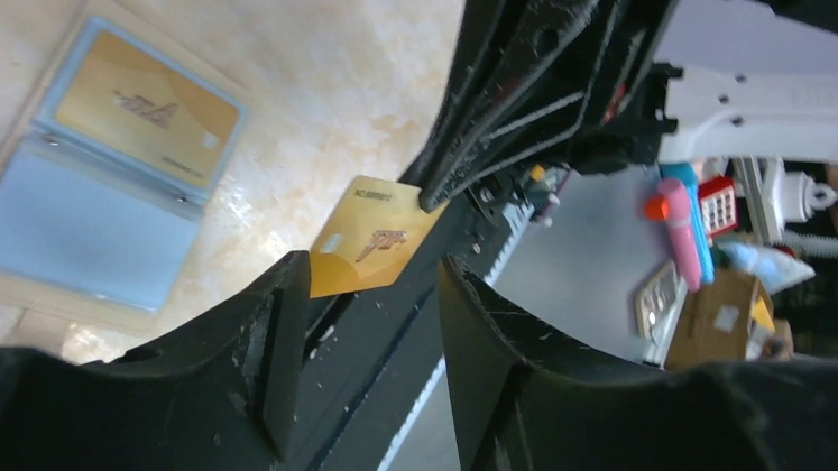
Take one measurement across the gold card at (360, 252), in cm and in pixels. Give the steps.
Real size ≈ 5.2 cm
Opposite edges: (334, 294), (404, 185)
Size in the image = √((404 - 334)² + (294 - 185)²) = 130 px
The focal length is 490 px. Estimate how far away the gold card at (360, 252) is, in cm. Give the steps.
Distance from the camera = focal length · real size / size in the image = 490 · 5.2 / 130 = 19.6 cm
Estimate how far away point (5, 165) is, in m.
0.230
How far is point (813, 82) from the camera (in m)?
0.342
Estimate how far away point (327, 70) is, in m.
0.355
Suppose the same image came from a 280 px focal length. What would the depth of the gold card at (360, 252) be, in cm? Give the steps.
Distance from the camera = focal length · real size / size in the image = 280 · 5.2 / 130 = 11.2 cm
